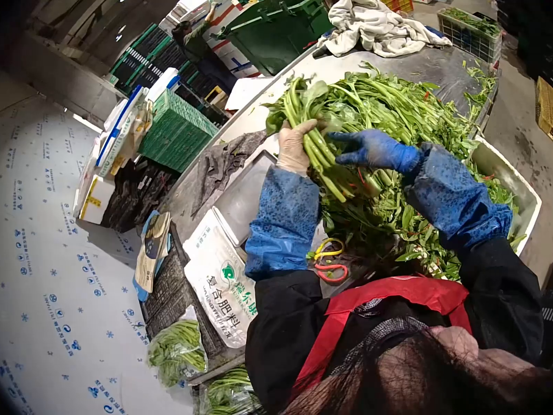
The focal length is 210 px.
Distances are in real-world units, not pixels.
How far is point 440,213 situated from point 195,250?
1033mm

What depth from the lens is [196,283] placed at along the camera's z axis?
90.0 cm

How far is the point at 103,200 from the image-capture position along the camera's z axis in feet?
3.900

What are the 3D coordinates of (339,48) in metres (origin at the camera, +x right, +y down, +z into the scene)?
(0.381, -0.963, 0.979)

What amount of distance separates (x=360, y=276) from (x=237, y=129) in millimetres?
1042

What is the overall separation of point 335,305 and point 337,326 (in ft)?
0.199

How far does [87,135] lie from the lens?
1.990 meters

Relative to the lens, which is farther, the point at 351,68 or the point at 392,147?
the point at 351,68

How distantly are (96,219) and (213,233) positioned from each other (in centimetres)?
114.5

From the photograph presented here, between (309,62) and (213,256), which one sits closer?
(213,256)

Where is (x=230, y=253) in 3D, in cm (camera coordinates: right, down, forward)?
(-18.8, 18.9, 85.3)

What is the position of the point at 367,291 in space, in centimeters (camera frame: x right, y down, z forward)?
(13.3, 12.3, 27.3)

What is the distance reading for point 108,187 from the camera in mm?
1162

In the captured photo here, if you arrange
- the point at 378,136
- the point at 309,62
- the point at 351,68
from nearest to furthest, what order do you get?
the point at 378,136 < the point at 351,68 < the point at 309,62

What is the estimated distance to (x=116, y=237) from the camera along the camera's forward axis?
1510 mm

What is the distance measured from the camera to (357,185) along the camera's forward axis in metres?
0.425

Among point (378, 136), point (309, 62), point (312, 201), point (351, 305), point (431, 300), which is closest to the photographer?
point (431, 300)

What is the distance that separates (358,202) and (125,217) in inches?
69.35

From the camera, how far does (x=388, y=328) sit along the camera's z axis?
184 millimetres

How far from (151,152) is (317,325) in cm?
148.7

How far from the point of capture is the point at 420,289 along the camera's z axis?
0.240 m

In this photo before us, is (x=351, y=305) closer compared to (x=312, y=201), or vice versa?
(x=351, y=305)

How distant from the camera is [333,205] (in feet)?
2.136
